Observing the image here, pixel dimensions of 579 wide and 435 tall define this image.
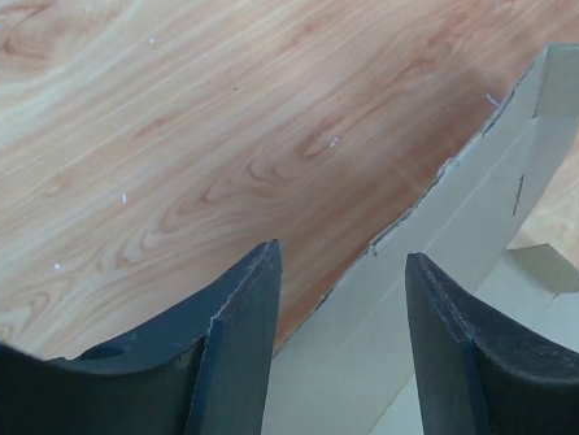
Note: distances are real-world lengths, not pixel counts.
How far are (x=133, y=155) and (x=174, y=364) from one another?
0.345 meters

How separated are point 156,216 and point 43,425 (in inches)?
13.86

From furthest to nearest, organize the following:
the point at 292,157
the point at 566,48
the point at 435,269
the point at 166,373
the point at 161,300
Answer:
the point at 292,157 → the point at 161,300 → the point at 566,48 → the point at 435,269 → the point at 166,373

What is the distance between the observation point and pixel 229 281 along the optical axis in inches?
4.52

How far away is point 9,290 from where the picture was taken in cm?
36.9

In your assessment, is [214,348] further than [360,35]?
No

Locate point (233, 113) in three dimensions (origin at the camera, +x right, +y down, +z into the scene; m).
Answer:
(-0.044, -0.082, 0.404)

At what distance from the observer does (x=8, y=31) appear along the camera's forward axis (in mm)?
390

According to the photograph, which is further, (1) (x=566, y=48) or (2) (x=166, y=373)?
(1) (x=566, y=48)

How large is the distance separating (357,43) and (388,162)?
107 millimetres

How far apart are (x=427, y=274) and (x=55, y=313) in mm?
324

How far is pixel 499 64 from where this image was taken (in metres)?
0.441

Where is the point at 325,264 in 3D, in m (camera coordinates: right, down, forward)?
(0.029, 0.036, 0.398)

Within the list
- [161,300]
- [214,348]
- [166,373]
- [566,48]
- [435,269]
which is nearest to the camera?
[166,373]

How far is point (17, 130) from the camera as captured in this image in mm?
383

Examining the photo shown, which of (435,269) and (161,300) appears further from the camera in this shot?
(161,300)

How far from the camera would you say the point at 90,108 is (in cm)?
39.1

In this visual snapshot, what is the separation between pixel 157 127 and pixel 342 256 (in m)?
0.173

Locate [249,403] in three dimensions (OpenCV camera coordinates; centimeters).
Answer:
(-0.8, 3.9, 11.1)

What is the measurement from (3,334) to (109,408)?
36.3 centimetres

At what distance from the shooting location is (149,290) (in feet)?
1.247

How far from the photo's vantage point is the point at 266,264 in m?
0.129

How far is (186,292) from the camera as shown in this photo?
38.3 cm
